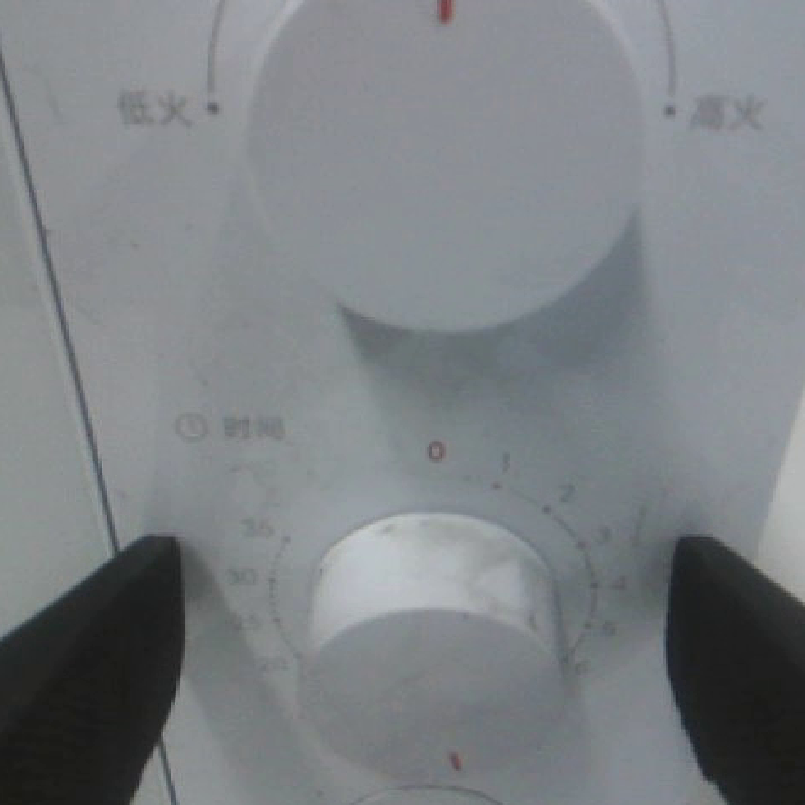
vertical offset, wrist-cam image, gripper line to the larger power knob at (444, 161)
Up 6.3 cm.
